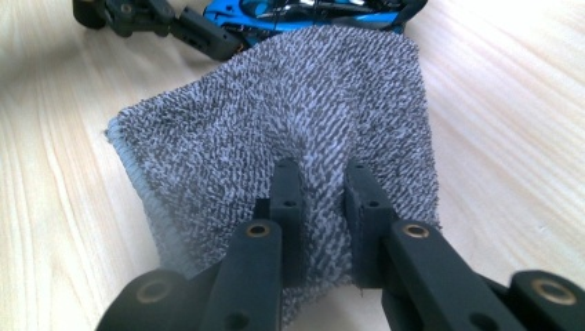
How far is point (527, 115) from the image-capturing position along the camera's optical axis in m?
0.16

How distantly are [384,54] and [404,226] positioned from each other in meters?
0.09

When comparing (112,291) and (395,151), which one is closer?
(395,151)

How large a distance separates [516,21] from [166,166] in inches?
9.14

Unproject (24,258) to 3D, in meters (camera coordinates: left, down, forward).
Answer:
(0.147, 0.051, 0.163)

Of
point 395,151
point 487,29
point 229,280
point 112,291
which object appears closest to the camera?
point 229,280

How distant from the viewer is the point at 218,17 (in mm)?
204

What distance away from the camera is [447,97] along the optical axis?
175 millimetres

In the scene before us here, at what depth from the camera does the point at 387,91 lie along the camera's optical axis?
12.0cm

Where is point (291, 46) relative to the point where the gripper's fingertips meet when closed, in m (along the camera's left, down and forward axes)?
(0.009, -0.056, 0.013)

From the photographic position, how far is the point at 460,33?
7.77 inches

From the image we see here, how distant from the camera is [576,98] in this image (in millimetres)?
164

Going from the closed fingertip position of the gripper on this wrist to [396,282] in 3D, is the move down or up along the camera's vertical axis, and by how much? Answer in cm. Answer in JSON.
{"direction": "down", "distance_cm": 2.1}

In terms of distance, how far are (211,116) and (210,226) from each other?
0.04m

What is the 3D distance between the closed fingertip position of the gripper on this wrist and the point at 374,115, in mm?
35

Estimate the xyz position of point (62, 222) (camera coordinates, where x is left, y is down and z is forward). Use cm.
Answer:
(13.1, 3.3, 17.0)

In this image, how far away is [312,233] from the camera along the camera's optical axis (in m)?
0.09

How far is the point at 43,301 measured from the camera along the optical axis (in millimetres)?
150

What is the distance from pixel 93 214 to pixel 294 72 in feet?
0.47

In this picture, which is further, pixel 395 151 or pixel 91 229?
pixel 91 229

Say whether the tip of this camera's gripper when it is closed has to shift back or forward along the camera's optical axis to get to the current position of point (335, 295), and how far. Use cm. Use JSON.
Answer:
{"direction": "forward", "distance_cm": 2.0}

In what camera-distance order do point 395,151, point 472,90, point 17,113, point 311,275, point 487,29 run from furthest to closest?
point 17,113 → point 487,29 → point 472,90 → point 395,151 → point 311,275

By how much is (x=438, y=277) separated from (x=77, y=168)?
21.0 cm

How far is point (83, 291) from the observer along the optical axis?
0.492 feet

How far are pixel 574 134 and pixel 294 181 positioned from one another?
16.3cm

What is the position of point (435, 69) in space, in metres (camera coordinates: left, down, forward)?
(-0.089, -0.059, 0.186)

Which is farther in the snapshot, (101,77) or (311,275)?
(101,77)
